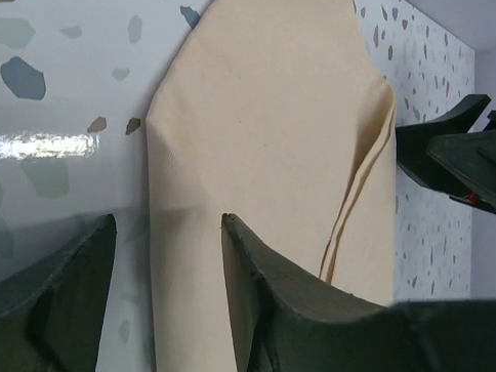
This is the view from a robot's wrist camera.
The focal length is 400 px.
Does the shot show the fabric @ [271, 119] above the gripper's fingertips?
Yes.
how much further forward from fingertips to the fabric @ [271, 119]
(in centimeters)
Measured along the approach axis, the fingertips are short of the fabric by 8.5 centimetres.
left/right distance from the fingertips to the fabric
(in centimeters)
The side-to-side move that centers the gripper on the fabric is 5.5 centimetres right.
